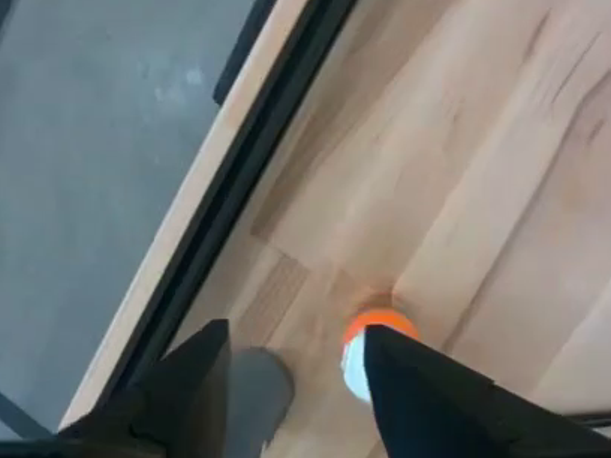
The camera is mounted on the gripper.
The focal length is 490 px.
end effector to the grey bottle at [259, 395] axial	10.7 cm
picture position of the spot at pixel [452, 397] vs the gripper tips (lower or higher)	lower
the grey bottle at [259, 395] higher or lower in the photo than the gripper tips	lower
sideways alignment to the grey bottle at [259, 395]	0.8 cm left
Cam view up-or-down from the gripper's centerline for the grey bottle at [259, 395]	down
